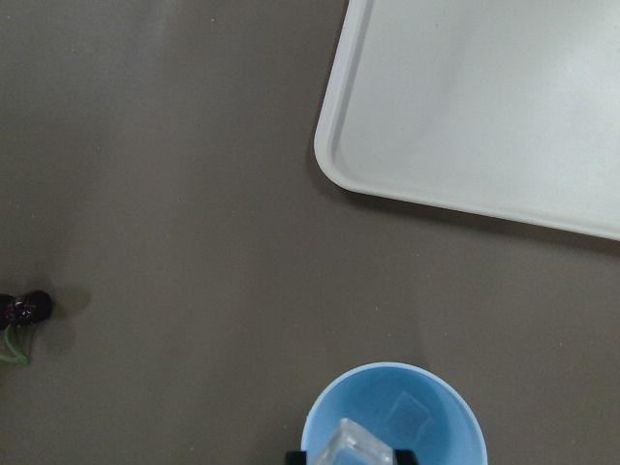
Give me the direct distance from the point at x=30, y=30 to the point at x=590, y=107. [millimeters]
433 millimeters.

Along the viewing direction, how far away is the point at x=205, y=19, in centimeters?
34.6 centimeters.

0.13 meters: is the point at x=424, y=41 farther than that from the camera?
Yep.

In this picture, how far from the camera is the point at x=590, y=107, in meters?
0.281 meters.

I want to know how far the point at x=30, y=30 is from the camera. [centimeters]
37.5 centimeters.

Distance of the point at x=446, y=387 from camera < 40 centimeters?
Yep.

